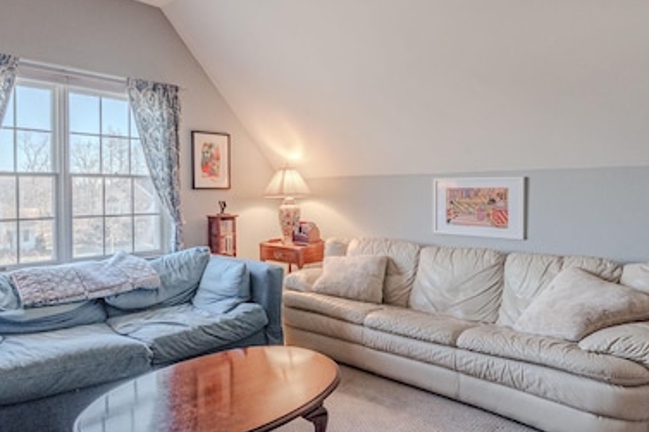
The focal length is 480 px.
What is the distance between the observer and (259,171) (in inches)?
191

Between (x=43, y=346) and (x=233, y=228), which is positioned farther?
(x=233, y=228)

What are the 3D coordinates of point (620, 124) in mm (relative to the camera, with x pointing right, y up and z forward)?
(1741, 559, 3151)

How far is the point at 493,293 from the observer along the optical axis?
11.9 ft

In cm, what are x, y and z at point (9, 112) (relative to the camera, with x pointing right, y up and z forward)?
(-224, 73, 308)

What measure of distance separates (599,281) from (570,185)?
2.52 feet

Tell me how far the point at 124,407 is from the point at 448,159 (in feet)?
9.89

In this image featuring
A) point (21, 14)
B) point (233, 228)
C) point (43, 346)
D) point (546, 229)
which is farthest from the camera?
point (233, 228)

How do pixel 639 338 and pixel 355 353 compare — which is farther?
pixel 355 353

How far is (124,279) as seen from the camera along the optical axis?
10.2 ft

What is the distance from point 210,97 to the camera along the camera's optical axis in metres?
4.35

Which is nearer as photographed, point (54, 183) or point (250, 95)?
point (54, 183)

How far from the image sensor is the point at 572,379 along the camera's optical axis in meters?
2.61

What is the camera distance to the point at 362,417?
2.84 m

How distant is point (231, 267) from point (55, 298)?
119cm

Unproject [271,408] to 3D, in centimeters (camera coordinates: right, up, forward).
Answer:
(-22, -75, 188)

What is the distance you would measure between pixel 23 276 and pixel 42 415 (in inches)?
38.9

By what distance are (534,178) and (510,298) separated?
891 millimetres

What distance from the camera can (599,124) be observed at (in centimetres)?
320

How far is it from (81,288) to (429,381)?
2.28m

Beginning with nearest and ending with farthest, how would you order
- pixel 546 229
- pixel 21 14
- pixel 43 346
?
pixel 43 346, pixel 21 14, pixel 546 229

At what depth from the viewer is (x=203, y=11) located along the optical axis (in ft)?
12.2

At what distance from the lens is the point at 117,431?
5.35 feet
